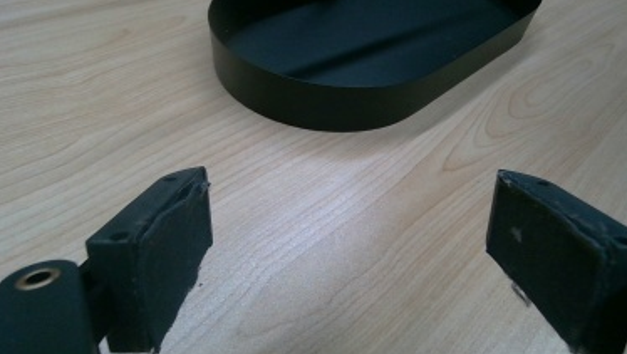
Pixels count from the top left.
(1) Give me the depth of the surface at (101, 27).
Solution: 25.6 cm
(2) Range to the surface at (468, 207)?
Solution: 17.5 cm
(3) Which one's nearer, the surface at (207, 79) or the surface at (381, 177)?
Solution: the surface at (381, 177)
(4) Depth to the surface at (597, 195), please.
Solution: 18.7 cm
